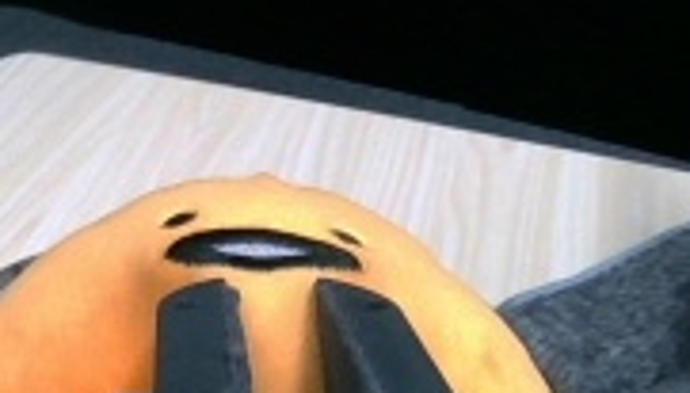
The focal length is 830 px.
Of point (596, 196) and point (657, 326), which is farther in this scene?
point (596, 196)

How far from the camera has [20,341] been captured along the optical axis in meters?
0.10

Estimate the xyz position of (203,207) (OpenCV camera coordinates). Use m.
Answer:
(-0.021, 0.002, 0.123)

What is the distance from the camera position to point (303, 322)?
98 millimetres

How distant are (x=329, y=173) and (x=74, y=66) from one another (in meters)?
0.21

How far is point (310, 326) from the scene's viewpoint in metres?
0.10

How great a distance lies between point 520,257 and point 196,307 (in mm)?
387

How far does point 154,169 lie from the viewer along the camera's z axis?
0.50 m

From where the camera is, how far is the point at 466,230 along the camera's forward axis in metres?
0.48

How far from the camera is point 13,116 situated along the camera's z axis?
0.53m

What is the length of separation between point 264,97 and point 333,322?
1.553ft

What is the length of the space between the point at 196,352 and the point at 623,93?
3.694 feet

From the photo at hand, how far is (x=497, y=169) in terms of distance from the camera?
0.52m

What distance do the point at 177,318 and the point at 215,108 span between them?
1.553 feet

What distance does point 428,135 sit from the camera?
0.55m

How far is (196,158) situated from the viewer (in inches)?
20.00

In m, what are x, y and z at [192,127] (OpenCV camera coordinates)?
(-0.099, -0.044, 0.534)

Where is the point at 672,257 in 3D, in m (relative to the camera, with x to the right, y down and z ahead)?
(0.158, 0.032, 0.440)
